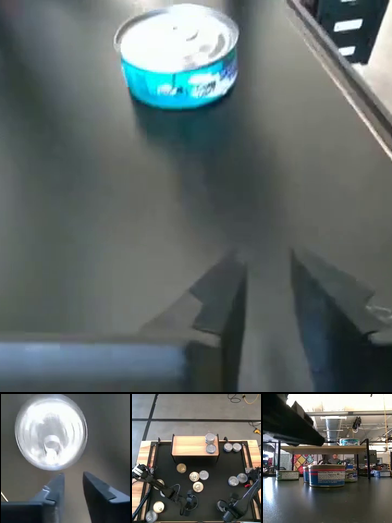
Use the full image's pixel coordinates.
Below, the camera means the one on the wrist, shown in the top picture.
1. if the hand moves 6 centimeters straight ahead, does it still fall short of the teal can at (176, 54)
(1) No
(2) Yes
2
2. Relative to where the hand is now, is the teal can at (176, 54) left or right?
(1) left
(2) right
1
